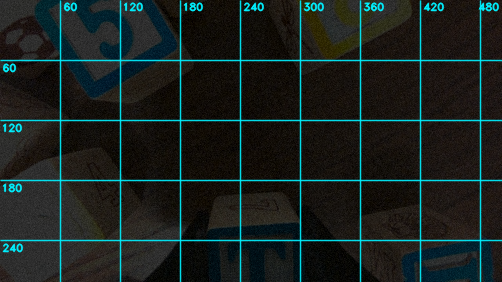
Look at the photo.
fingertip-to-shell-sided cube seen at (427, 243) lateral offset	right 6.0 cm
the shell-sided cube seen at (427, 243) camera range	8.4 cm
